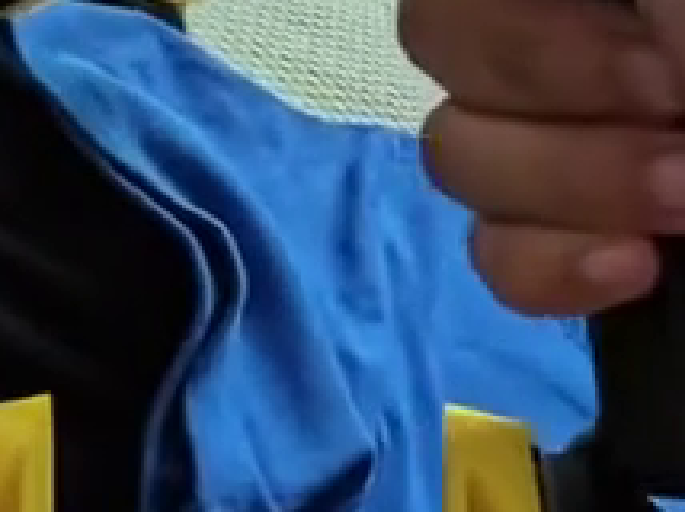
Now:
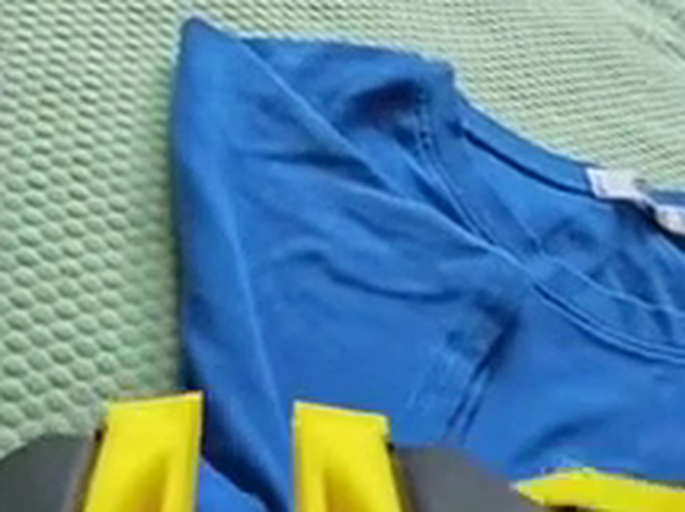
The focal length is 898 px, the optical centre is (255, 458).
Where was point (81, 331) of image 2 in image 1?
hidden
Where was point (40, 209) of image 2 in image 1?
hidden
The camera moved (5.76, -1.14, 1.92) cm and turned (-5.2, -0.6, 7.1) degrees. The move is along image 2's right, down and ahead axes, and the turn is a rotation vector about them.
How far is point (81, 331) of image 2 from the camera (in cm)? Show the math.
Match in image 1: hidden, so can't triangulate
Estimated depth ≈ 29.1 cm
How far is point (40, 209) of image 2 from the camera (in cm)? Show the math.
Match in image 1: hidden, so can't triangulate
Estimated depth ≈ 30.3 cm
